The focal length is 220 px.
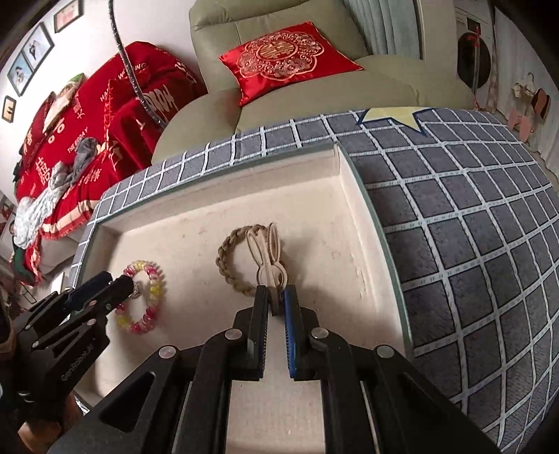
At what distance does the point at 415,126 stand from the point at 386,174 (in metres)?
0.10

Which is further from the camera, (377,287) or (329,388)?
(377,287)

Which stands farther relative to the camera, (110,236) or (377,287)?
(110,236)

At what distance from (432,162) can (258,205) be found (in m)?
0.17

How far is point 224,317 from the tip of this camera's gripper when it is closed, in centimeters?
3.8

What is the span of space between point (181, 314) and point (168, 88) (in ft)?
3.69

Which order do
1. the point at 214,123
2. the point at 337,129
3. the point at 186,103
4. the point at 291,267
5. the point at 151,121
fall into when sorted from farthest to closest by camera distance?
the point at 186,103
the point at 151,121
the point at 214,123
the point at 337,129
the point at 291,267

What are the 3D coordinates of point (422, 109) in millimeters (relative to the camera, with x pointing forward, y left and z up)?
(196, -197, 171)

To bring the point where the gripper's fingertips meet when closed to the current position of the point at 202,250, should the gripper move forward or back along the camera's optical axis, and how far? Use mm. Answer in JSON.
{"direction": "forward", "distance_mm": 41}

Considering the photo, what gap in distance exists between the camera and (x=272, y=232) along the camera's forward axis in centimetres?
15.4

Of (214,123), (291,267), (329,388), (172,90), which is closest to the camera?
(329,388)

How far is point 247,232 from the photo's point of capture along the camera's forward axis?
0.16m

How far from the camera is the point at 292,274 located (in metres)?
0.14

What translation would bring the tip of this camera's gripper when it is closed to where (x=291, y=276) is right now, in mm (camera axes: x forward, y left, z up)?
(9, -10, 12)

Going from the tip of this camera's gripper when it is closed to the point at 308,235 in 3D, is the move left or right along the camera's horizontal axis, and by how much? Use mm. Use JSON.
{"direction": "right", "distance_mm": 23}

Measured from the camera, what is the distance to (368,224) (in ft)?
0.40

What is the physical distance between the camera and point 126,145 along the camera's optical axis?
1.905 ft

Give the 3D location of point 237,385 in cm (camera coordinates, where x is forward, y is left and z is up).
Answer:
(11.0, 2.3, -9.2)

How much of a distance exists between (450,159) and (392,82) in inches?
17.78

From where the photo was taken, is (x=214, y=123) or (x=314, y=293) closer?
(x=314, y=293)

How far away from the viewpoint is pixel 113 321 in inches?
6.26

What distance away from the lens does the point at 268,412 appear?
9.7 cm

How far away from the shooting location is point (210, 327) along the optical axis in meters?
0.13

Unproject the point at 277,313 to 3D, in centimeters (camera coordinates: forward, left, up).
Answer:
(12.5, -0.2, -4.5)

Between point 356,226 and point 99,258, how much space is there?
0.919ft

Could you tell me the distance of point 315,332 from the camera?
75 millimetres

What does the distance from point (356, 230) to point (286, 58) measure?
676 millimetres
